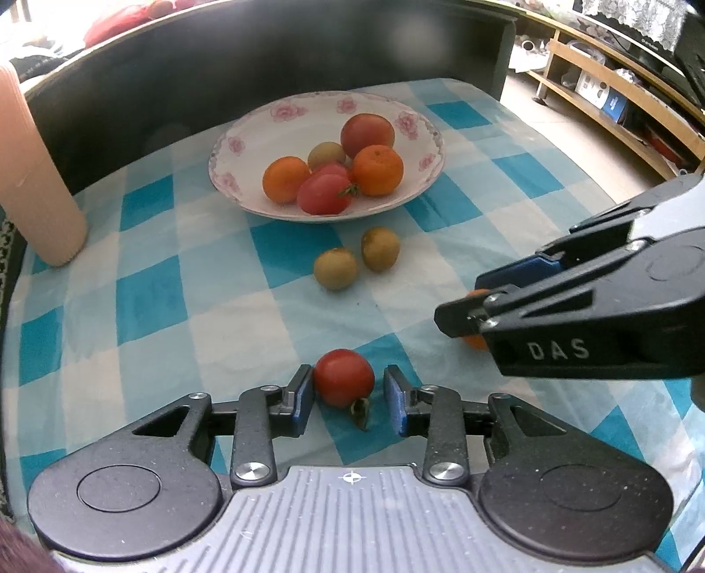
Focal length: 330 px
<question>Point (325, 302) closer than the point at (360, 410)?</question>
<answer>No</answer>
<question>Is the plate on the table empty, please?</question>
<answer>No, the plate has several pieces of produce on it.</answer>
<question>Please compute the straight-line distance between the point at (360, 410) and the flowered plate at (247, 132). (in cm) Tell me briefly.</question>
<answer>Roughly 24.7 centimeters in a straight line.</answer>
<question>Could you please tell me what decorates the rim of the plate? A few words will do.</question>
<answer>Pink flowers</answer>
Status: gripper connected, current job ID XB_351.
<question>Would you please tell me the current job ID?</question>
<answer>The current job ID is XB_351.</answer>
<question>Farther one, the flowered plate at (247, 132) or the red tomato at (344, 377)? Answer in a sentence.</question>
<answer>The flowered plate is the farther one.</answer>
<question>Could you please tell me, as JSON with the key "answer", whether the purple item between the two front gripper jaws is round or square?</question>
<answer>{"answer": "The item between the two front gripper jaws is red, not purple, and it is round."}</answer>
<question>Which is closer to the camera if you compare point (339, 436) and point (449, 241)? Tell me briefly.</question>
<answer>Point (339, 436), I think.</answer>
